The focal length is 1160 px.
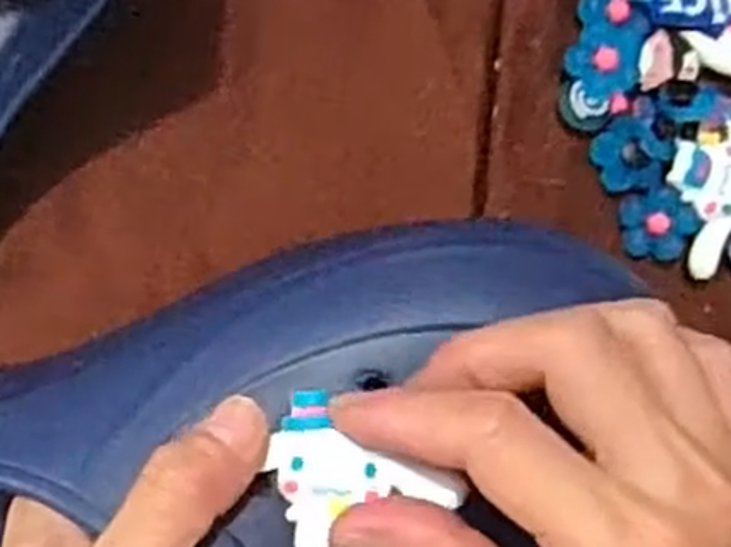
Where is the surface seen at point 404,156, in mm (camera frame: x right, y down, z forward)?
(12, -38, 393)

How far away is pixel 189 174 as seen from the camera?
0.382 meters

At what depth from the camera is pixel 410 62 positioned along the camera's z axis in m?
0.398

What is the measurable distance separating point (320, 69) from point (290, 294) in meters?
0.111

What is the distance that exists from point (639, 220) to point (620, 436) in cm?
16.4

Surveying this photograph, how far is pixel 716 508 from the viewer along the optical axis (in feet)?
0.796

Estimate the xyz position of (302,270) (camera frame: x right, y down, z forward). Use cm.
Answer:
(-1.7, -0.1, 31.4)

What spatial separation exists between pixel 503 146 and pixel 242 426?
170 millimetres

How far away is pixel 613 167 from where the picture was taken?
1.318ft

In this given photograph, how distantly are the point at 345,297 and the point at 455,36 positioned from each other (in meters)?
0.134

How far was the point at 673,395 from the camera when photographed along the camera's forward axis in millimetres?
261

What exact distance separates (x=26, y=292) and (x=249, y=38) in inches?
4.32

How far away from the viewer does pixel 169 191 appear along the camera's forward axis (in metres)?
0.381

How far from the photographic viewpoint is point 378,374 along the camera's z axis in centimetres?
29.2

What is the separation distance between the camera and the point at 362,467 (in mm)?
272

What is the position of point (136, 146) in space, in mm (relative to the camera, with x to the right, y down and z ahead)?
(-74, -40, 379)

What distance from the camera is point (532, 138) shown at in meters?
0.401

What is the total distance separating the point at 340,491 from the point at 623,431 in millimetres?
68
